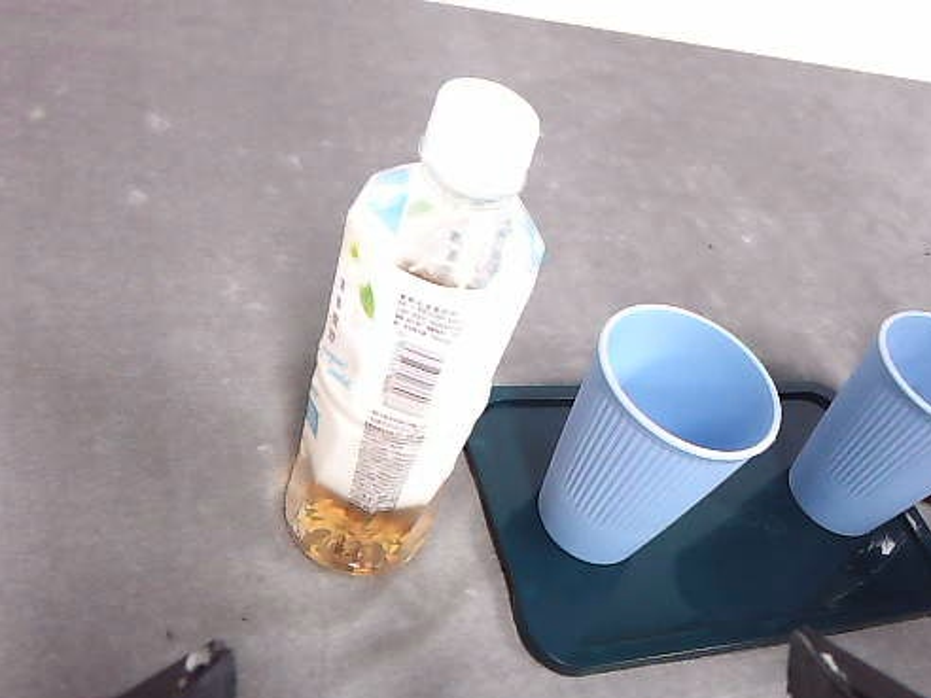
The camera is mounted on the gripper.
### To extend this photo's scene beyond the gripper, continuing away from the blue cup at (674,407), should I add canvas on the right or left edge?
left

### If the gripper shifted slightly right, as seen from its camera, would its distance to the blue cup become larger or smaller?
smaller

